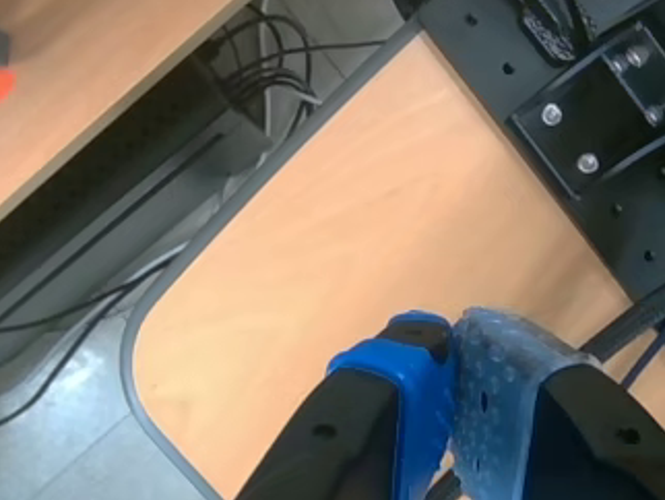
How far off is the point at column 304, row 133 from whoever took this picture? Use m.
0.419 meters.

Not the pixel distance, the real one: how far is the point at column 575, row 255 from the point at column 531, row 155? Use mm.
59 millimeters.

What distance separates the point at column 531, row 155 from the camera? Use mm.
405 millimeters.

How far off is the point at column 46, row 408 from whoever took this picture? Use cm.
114.9 centimeters.

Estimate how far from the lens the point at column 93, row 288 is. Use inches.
35.3 inches.

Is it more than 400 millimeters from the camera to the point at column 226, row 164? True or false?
True.

